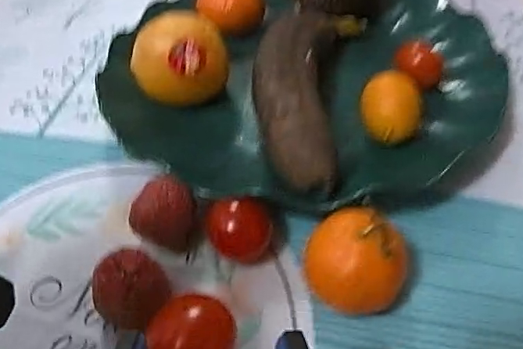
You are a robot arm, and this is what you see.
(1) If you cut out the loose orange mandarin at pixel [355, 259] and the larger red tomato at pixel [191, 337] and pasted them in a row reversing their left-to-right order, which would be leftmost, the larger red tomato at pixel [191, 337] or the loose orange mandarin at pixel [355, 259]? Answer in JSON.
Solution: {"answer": "the loose orange mandarin"}
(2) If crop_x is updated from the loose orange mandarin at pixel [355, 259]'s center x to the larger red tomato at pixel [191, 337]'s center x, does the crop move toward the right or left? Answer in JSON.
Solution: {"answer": "left"}
